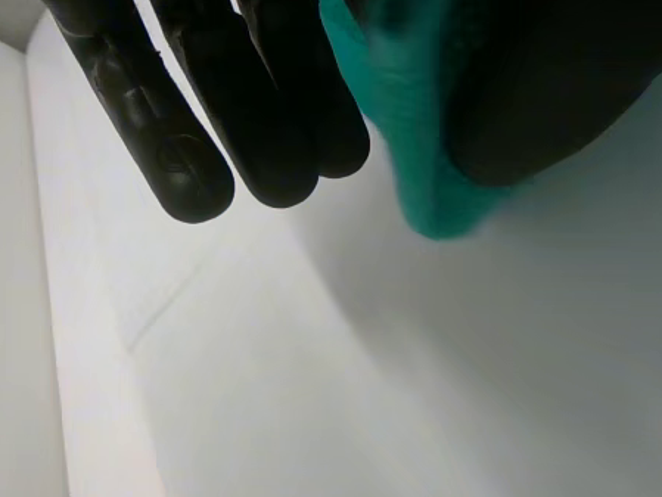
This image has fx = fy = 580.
Depth reading at the surface at (223, 410) (cm)? Just the number. Answer: 23.9
How do the surface at (476, 481) and the surface at (159, 378) compare, which is closer to the camera? Answer: surface at (476, 481)
Is the surface at (235, 317) farther from the camera than the surface at (639, 432), or is it the other way around? Answer: surface at (235, 317)
How long would a straight line from the surface at (159, 378) to the surface at (639, 432) be (cm)? Just the number. Answer: 21.3
how far is the surface at (223, 410) from the surface at (230, 283) in real life
Report lengths in cm. Just the number. Answer: 5.3
How far is the surface at (230, 283) from where the picture was taken (cm)? Just the number. Answer: 25.8
Based on this photo, what's the distance between the surface at (476, 481) and the surface at (114, 213) (cm)? Just the number. Answer: 29.1
What's the z-distance of the surface at (114, 213) from the camera (cm)? Just the number. Answer: 37.0
